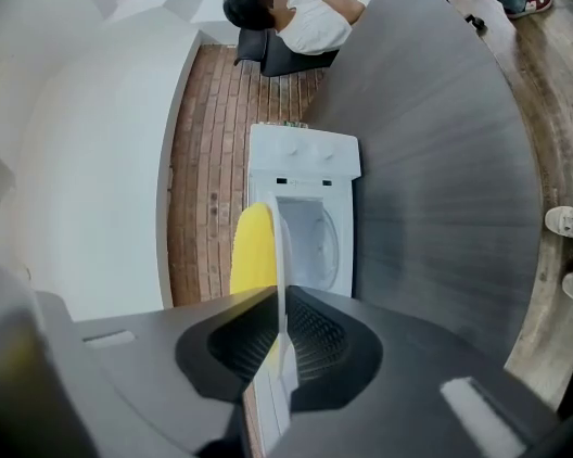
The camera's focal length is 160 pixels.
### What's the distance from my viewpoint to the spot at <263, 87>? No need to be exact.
0.73 m

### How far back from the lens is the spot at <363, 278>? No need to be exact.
0.35 m

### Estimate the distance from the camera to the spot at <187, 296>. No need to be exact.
0.76 m

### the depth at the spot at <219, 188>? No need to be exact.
0.75 m

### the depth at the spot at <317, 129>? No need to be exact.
0.55 m

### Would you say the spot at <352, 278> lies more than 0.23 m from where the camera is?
Yes

